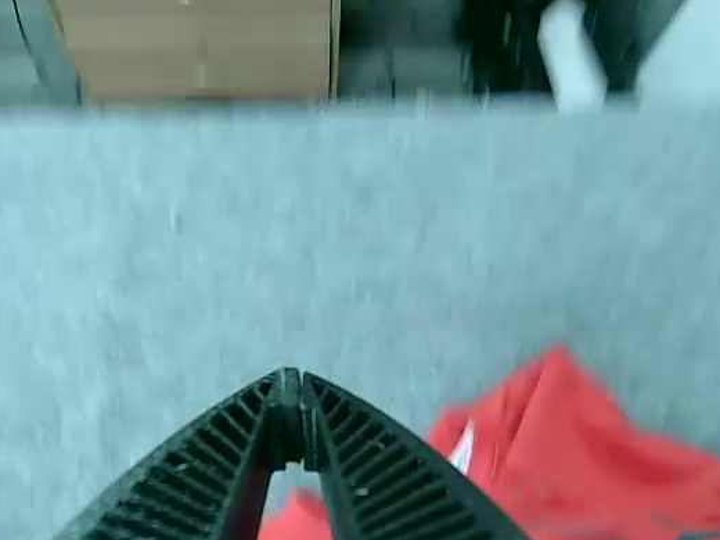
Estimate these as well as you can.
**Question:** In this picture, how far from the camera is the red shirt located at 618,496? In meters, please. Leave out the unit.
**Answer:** 0.328

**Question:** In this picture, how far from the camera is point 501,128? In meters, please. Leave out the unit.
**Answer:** 0.436

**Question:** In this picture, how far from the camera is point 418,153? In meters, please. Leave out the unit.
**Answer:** 0.428

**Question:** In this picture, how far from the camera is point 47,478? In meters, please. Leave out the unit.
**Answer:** 0.343

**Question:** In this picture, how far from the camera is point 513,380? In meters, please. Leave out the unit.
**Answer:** 0.358

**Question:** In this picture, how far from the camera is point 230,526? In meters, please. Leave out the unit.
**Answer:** 0.091

